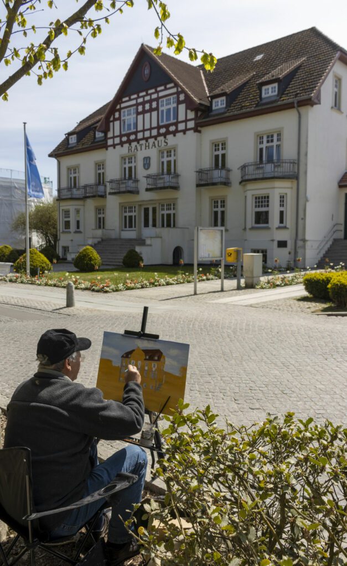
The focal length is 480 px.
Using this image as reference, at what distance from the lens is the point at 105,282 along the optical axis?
19547 mm

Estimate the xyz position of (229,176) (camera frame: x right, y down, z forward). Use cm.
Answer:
(346, -663, 2978)

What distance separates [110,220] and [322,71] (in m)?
18.1

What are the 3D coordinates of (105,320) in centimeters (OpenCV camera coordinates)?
(-165, 93, 1177)

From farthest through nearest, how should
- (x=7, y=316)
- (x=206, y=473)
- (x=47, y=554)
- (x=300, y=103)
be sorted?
1. (x=300, y=103)
2. (x=7, y=316)
3. (x=47, y=554)
4. (x=206, y=473)

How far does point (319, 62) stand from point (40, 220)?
91.6ft

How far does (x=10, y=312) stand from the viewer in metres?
13.5

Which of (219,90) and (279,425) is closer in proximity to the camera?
(279,425)

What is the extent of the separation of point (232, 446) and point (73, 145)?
4118cm

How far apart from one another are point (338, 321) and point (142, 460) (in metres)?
9.58

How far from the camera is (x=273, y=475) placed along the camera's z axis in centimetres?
229

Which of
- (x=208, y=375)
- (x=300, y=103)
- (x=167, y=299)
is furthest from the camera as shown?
(x=300, y=103)

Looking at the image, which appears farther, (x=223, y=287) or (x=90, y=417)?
(x=223, y=287)

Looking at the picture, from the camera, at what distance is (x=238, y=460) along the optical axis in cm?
240

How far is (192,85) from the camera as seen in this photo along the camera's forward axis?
106ft

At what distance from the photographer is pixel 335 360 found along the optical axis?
7828 millimetres

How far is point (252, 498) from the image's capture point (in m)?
2.26

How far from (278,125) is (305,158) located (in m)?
2.74

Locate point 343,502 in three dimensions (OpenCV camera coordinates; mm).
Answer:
(1295, 1671, 3654)

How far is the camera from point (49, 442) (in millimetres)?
2553

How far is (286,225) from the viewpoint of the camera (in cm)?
2675

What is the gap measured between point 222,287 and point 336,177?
15199mm

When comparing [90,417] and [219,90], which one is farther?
[219,90]
